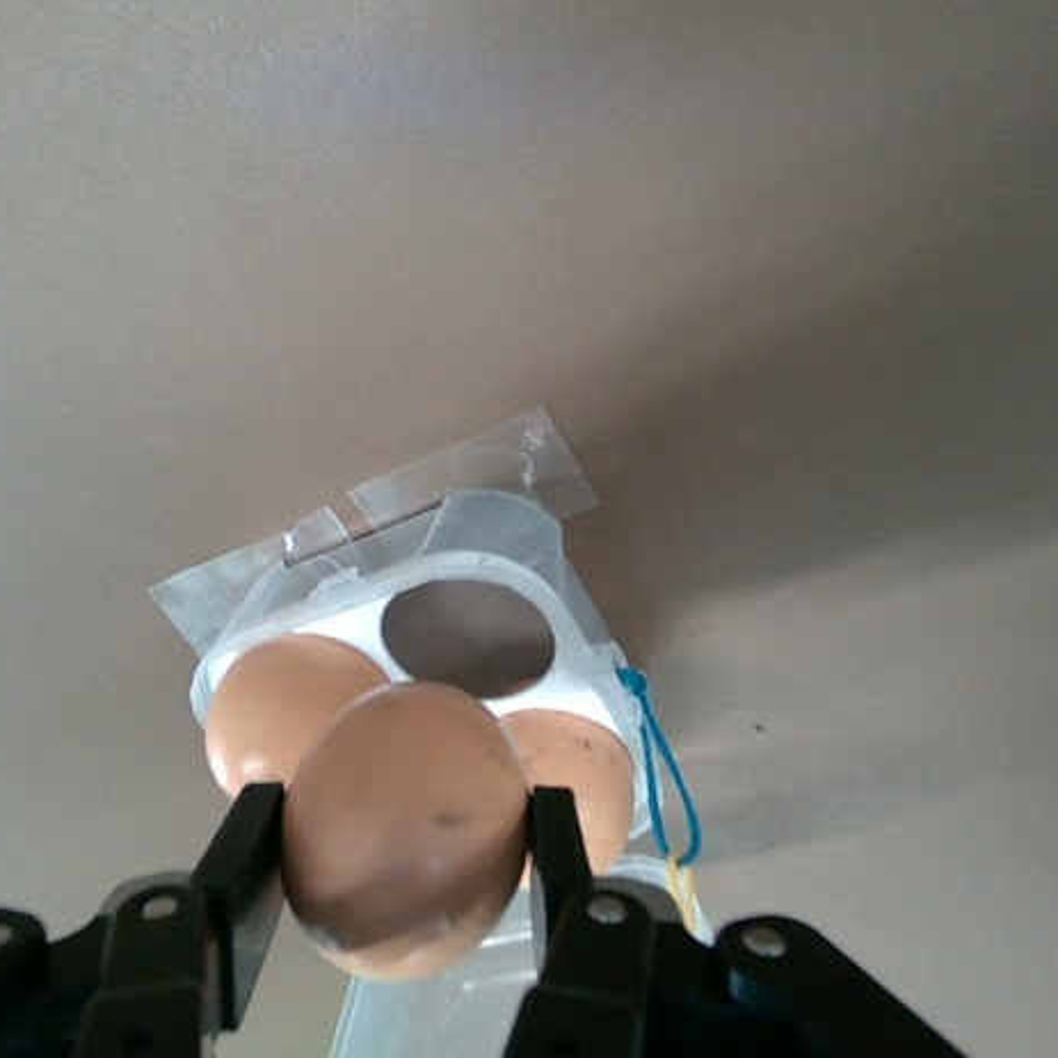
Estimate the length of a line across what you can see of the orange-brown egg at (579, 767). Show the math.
True span ~ 3.6 cm
Endpoints: (537, 709), (627, 832)
Span in pixels = sqrt((627 - 537)**2 + (832 - 709)**2) = 152 px
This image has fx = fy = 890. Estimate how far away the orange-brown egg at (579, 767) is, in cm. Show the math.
Depth = focal length * true span / span in pixels = 890 * 3.6 / 152 = 21.1 cm
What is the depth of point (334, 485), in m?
0.224
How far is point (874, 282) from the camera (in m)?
0.180
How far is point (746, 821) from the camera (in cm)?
26.9
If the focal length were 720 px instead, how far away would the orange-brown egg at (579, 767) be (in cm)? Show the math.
Depth = focal length * true span / span in pixels = 720 * 3.6 / 152 = 17.1 cm
